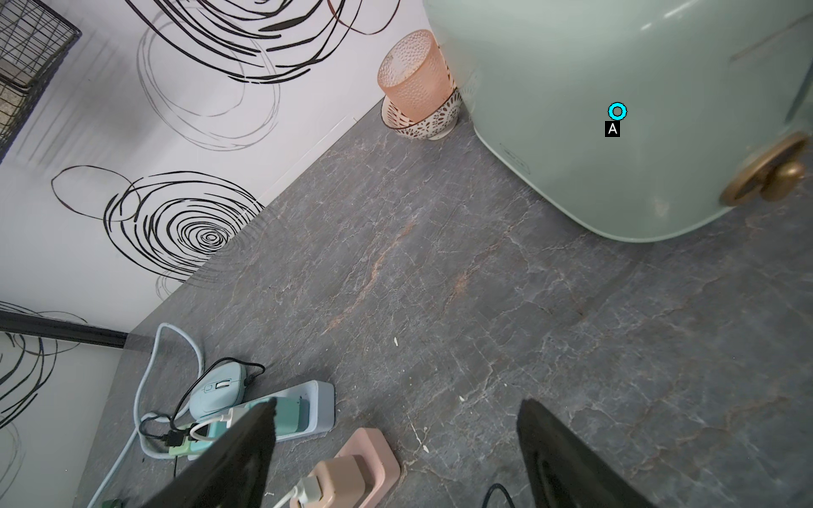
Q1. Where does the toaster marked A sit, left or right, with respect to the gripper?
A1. right

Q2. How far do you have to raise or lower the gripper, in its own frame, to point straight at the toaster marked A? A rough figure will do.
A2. up: 8 cm

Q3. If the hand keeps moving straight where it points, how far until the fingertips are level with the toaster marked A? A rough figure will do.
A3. 8 cm

